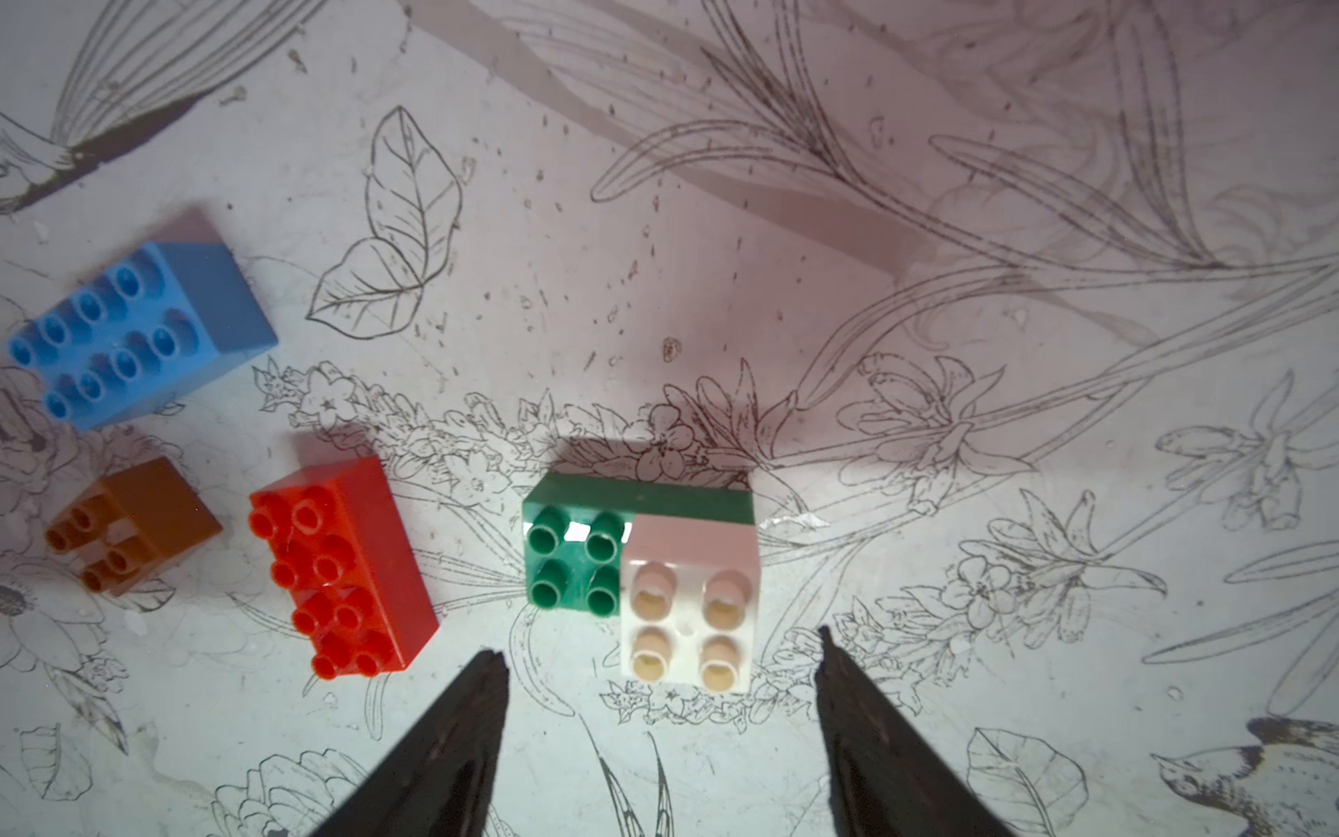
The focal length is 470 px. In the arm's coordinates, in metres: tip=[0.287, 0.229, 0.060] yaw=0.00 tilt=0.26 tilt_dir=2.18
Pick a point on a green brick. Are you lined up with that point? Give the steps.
Green brick: at (569, 568)
Going straight down, the gripper lands at: (670, 631)
Gap right in the image: about -0.031 m
Gap up in the image: about 0.000 m
Image right, in the arm's axes = (cos(yaw), sin(yaw)) = (cos(0.00), sin(0.00)) = (1.000, 0.000)
Image up, in the arm's axes = (-sin(yaw), cos(yaw)) = (0.000, 1.000)
Move = gap right * image right + gap up * image up = -0.031 * (1.000, 0.000) + 0.000 * (0.000, 1.000) = (-0.031, 0.000) m
Target = tip + move = (0.287, 0.229) + (-0.031, 0.000) = (0.256, 0.229) m
Length of the move = sqrt((-0.031)^2 + 0.000^2) = 0.031 m
Lined up (within 0.02 m)? 0.031 >= 0.02, so no
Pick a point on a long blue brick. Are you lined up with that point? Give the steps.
Long blue brick: at (164, 321)
Going straight down, the gripper lands at: (670, 631)
Gap right in the image: about -0.143 m
Gap up in the image: about 0.061 m
Image right, in the arm's axes = (cos(yaw), sin(yaw)) = (cos(0.00), sin(0.00)) = (1.000, 0.000)
Image up, in the arm's axes = (-sin(yaw), cos(yaw)) = (0.000, 1.000)
Move = gap right * image right + gap up * image up = -0.143 * (1.000, 0.000) + 0.061 * (0.000, 1.000) = (-0.143, 0.061) m
Target = tip + move = (0.287, 0.229) + (-0.143, 0.061) = (0.144, 0.290) m
Length of the move = sqrt((-0.143)^2 + 0.061^2) = 0.155 m
Lined up (within 0.02 m)? 0.155 >= 0.02, so no
